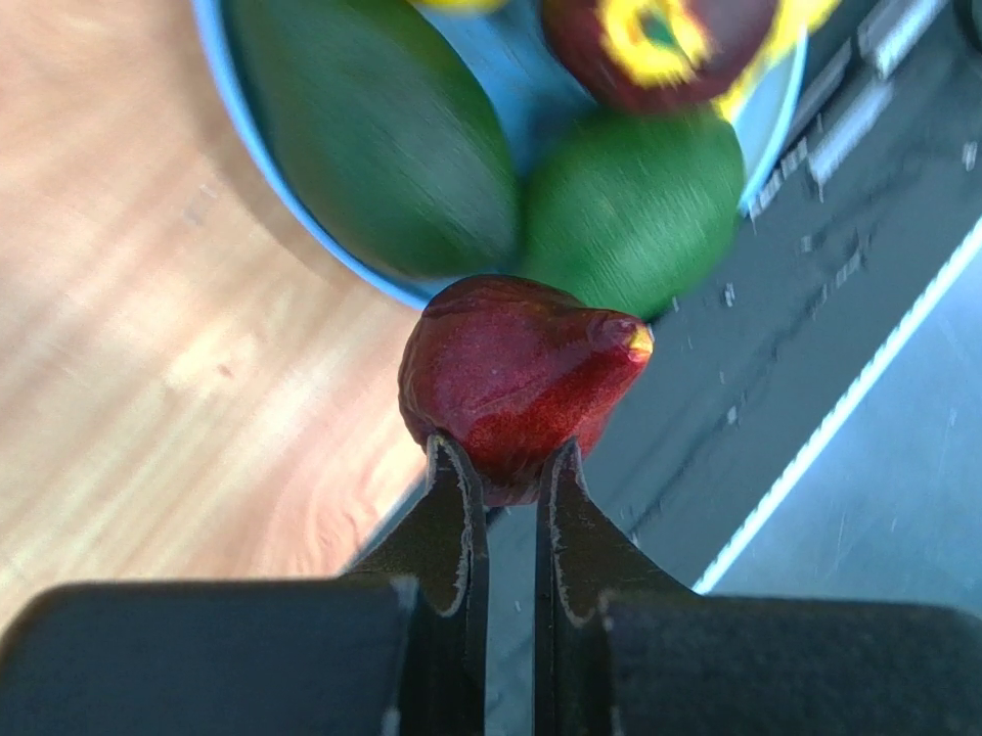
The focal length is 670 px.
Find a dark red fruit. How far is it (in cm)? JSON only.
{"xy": [522, 361], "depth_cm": 12.2}
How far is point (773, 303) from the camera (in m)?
0.300
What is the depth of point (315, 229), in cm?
18.5
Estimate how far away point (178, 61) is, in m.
0.185
